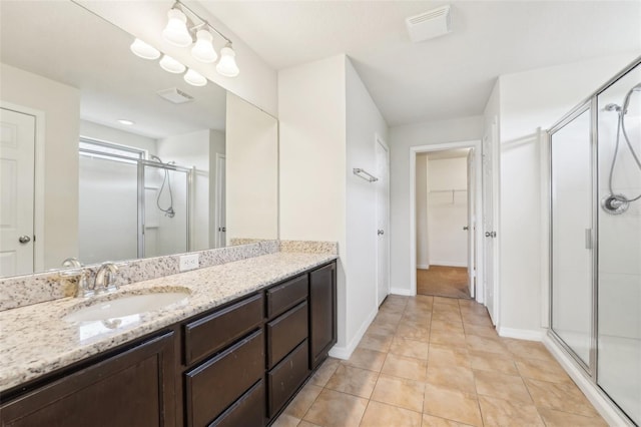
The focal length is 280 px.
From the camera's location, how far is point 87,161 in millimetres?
1223

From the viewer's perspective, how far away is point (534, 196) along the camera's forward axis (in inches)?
100

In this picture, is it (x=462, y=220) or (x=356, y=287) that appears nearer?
(x=356, y=287)

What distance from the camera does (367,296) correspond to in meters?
2.82

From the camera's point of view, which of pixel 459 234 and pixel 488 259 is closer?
pixel 488 259

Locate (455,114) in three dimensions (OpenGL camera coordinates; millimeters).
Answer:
(1762, 1291, -3619)

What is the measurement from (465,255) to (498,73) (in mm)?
4197

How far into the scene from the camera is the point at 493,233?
280 cm

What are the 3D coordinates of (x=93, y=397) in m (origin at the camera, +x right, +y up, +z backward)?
(-0.58, -0.47, -0.71)

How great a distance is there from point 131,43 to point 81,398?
59.4 inches

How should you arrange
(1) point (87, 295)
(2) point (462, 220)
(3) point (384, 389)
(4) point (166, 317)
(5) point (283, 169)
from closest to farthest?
1. (4) point (166, 317)
2. (1) point (87, 295)
3. (3) point (384, 389)
4. (5) point (283, 169)
5. (2) point (462, 220)

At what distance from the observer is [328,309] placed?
2.06m

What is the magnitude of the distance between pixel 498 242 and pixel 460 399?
1.53 m

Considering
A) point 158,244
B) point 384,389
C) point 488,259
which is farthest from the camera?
point 488,259

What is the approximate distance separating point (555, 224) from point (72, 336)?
10.5ft

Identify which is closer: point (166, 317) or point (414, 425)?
point (166, 317)

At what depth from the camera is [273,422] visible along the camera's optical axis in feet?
5.03

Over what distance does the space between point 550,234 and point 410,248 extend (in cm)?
171

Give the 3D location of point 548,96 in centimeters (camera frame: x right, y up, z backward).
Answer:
(207, 106, -251)

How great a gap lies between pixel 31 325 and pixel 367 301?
2471mm

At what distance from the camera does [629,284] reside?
68.7 inches

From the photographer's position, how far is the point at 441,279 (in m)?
4.83

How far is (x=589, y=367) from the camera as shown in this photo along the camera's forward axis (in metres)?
1.81
